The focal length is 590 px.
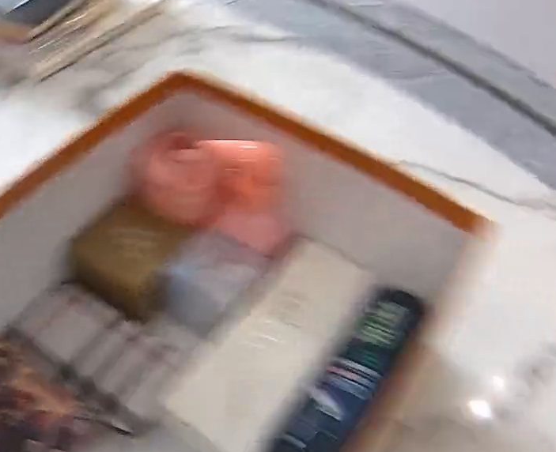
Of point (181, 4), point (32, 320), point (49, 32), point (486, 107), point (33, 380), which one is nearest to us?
point (33, 380)

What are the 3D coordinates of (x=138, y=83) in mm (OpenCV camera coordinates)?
(-129, -142, 559)

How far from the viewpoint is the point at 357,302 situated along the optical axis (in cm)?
37.4

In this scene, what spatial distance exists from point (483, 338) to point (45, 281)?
0.996 feet

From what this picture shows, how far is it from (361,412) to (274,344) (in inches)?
2.54

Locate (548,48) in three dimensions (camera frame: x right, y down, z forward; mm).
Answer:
(787, -519, 1515)

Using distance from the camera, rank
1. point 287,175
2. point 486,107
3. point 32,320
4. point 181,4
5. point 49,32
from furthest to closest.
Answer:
point 486,107 > point 181,4 > point 49,32 > point 287,175 > point 32,320

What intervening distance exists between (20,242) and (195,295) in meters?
0.11

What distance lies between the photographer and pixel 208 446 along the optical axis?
303 mm

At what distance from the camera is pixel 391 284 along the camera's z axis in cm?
39.0

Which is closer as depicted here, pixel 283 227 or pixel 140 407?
pixel 140 407

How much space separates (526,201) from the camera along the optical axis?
52.4 cm

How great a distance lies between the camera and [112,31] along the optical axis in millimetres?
611

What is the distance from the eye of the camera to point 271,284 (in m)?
0.37

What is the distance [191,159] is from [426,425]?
21.8cm

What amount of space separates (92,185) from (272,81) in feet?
0.95

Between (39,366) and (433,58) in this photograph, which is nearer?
(39,366)

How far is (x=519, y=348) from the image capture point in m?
0.41

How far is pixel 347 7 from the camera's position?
1674mm

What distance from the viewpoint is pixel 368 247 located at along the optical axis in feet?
1.26

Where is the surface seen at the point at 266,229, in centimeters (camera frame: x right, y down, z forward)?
(-0.7, 0.2, 37.4)

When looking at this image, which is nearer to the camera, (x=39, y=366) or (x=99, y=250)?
(x=39, y=366)

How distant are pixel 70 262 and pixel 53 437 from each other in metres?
0.12
